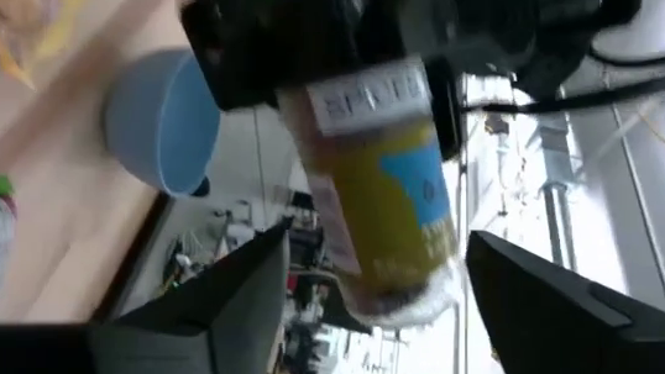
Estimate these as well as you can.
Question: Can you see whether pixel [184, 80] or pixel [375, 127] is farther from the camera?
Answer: Pixel [184, 80].

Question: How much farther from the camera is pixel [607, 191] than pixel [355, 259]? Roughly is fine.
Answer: 370 centimeters.

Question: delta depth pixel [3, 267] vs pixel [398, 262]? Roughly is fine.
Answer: 13 centimeters.

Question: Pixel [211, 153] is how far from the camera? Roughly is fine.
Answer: 47 centimeters.

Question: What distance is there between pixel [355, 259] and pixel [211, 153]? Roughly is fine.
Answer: 38 centimeters.

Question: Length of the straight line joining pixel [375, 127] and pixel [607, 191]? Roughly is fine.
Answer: 457 centimeters.

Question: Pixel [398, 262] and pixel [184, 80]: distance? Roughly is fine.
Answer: 38 centimeters.

